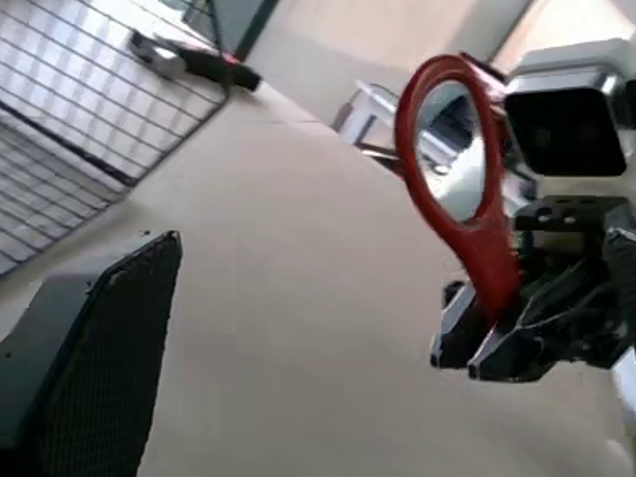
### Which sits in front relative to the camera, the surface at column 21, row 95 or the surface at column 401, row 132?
The surface at column 401, row 132

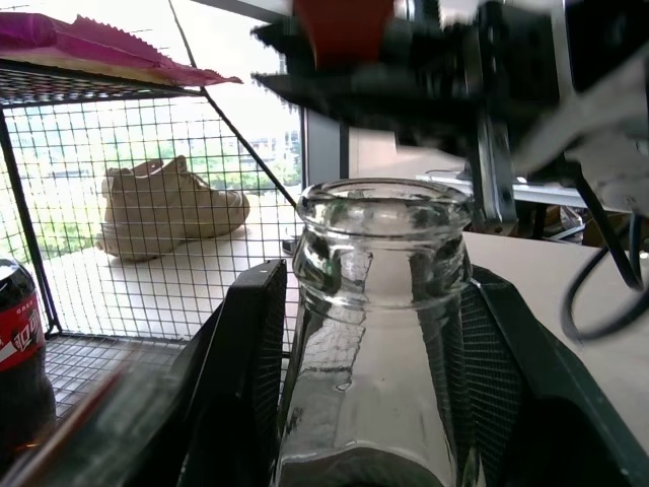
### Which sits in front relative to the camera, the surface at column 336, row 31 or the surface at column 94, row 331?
The surface at column 336, row 31

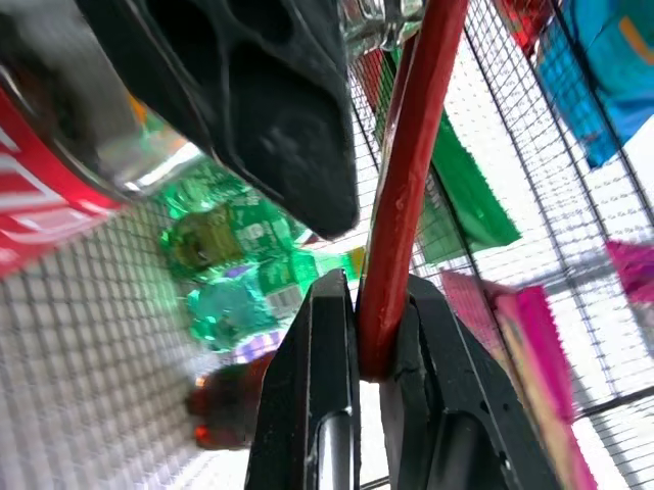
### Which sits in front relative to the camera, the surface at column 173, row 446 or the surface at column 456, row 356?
The surface at column 456, row 356

